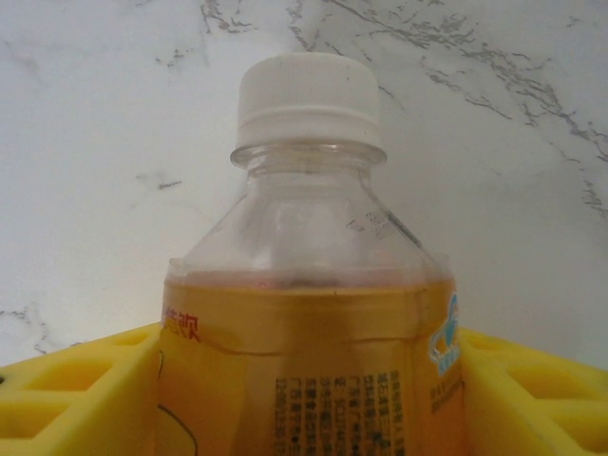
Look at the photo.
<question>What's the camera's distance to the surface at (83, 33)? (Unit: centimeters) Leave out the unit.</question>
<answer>10.7</answer>
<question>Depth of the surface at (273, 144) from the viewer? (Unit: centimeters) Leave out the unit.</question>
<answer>8.5</answer>
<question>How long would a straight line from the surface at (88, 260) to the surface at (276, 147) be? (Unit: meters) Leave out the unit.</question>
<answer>0.064</answer>
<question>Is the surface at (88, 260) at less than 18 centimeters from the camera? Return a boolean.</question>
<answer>True</answer>
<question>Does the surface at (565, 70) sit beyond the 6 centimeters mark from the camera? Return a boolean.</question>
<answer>True</answer>
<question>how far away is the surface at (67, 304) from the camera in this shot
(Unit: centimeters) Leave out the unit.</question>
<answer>10.4</answer>
